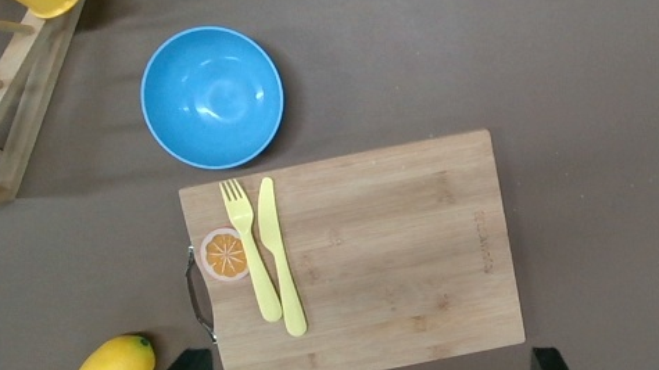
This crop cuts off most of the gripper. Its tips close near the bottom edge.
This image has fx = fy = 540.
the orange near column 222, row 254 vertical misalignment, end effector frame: 7.3 cm down.
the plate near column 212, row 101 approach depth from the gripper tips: 38.6 cm.
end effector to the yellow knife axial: 38.8 cm.
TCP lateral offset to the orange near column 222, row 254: 18.2 cm to the left.
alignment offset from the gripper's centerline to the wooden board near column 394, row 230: 0.3 cm to the left, 4.9 cm down.
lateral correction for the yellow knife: 13.3 cm to the left.
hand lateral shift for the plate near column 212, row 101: 18.6 cm to the left.
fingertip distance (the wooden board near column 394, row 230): 39.7 cm.
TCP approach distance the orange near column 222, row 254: 38.8 cm.
